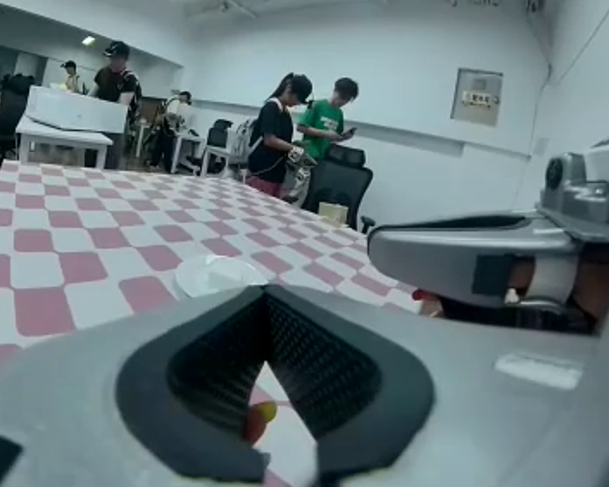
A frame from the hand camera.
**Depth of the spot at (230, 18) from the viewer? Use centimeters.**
330.7 centimeters

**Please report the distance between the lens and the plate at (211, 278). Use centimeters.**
41.9 centimeters

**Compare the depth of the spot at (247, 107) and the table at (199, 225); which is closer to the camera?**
The table at (199, 225)

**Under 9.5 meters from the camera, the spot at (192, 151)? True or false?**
True

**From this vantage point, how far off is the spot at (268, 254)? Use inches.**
23.1 inches

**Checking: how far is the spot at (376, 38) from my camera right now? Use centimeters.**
244.7 centimeters

